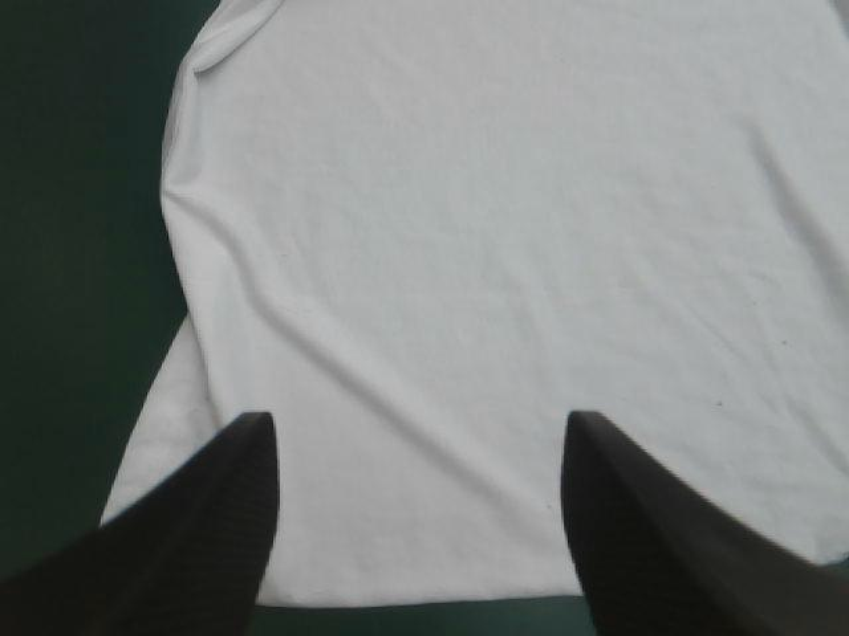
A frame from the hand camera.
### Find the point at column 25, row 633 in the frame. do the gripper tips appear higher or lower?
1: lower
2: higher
2

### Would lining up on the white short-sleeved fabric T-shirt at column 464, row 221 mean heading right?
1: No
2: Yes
2

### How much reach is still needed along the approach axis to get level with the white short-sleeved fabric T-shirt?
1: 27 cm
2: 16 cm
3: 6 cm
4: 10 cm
1

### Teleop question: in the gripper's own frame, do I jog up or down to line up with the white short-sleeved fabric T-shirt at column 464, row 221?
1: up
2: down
2

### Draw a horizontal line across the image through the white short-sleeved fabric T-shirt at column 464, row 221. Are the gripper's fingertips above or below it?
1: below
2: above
1

